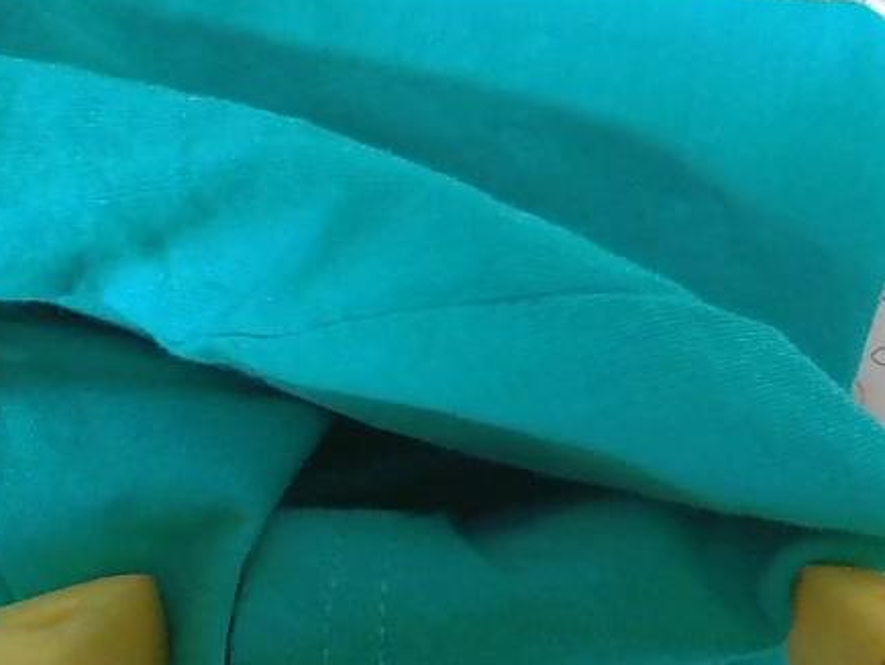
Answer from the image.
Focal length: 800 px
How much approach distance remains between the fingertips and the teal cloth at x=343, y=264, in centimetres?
0.5 cm.
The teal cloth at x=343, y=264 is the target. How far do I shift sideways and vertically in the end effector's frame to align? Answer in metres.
Left: 0.014 m, then up: 0.041 m.
